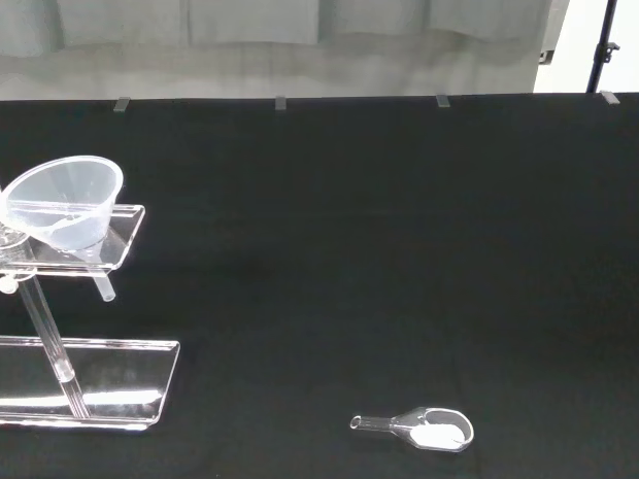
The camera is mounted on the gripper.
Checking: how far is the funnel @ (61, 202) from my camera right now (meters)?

0.491

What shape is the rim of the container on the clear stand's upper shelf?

Round

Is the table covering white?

No, it's black.

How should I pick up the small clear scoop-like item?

Gently, by its narrow neck, keeping it level.

